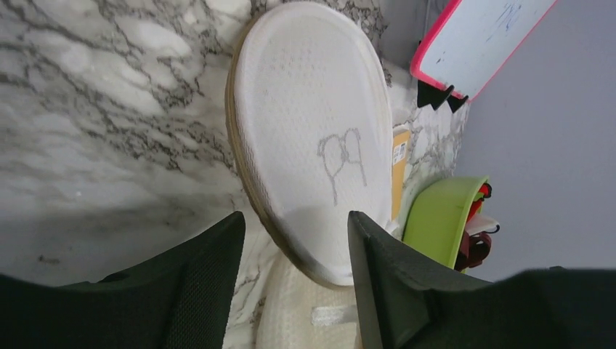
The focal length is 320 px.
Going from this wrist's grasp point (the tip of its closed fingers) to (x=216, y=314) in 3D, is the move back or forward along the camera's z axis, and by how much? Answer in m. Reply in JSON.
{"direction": "back", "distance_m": 0.045}

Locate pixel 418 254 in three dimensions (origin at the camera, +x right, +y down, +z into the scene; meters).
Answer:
(0.032, 0.023, 0.094)

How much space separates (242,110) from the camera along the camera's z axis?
0.118 m

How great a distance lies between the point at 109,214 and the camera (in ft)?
0.360

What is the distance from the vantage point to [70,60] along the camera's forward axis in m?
0.091

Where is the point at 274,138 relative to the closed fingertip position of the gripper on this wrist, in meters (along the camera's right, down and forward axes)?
(-0.008, -0.035, -0.018)

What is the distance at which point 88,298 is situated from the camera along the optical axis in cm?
4.4

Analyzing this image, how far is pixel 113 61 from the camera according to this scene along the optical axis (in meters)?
0.101

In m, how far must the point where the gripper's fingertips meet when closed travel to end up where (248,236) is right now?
0.041

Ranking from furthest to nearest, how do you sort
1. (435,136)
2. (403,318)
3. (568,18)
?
(568,18) → (435,136) → (403,318)

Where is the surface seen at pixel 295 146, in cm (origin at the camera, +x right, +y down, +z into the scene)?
(-0.7, -1.5, 14.5)

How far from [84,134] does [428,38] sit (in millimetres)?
210

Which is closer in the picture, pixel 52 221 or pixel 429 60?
pixel 52 221

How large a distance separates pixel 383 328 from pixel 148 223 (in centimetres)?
9.5

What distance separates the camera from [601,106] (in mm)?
668

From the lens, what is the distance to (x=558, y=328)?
3.1 cm

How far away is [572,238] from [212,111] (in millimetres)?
861

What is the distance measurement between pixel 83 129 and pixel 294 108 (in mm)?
82

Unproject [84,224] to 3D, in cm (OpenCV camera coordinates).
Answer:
(-7.5, 1.5, 10.4)

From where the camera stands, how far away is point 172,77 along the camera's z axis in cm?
11.8

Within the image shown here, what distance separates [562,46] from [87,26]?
91.3 centimetres

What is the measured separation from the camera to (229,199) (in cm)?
15.7

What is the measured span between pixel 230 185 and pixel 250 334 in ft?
0.341

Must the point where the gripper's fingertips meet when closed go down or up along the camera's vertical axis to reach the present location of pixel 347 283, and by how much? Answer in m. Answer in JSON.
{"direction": "down", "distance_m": 0.036}

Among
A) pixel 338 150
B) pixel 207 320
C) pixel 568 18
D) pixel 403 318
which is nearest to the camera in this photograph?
pixel 403 318

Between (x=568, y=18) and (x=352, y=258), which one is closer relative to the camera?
(x=352, y=258)
